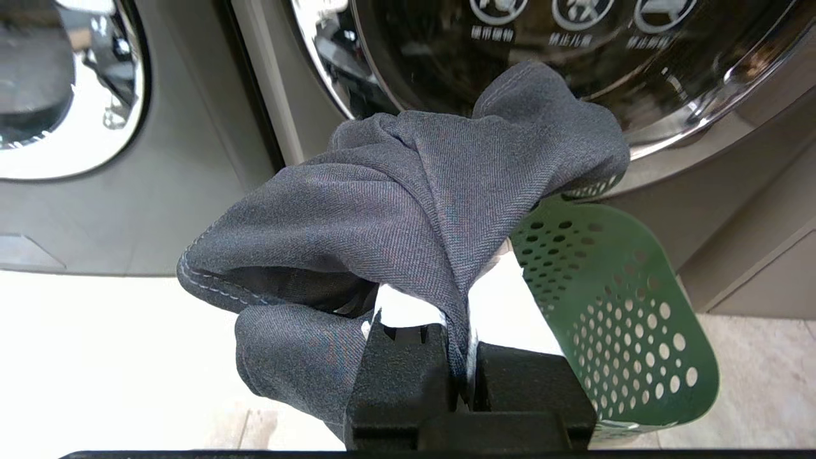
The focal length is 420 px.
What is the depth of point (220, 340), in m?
0.751
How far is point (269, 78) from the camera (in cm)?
47.1
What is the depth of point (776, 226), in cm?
62.9
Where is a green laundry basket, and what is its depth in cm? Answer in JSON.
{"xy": [610, 298], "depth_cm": 60.3}
